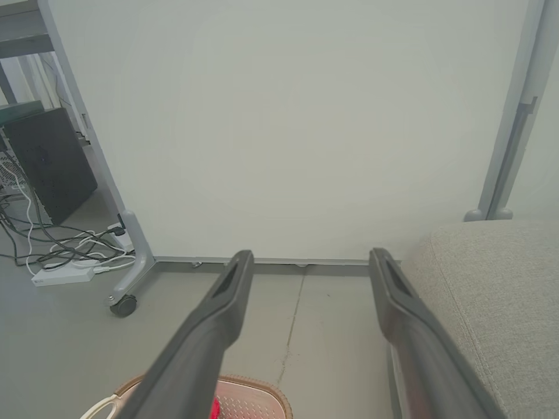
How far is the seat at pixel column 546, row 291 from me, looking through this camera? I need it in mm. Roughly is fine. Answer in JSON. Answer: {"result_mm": 272}
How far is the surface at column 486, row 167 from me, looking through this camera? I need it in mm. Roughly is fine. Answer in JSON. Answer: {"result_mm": 629}
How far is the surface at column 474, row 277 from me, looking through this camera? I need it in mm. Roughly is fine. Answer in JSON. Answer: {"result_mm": 322}
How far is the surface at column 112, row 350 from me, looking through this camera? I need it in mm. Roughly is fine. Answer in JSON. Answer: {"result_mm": 715}
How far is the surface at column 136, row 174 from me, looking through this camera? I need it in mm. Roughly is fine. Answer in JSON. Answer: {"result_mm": 786}
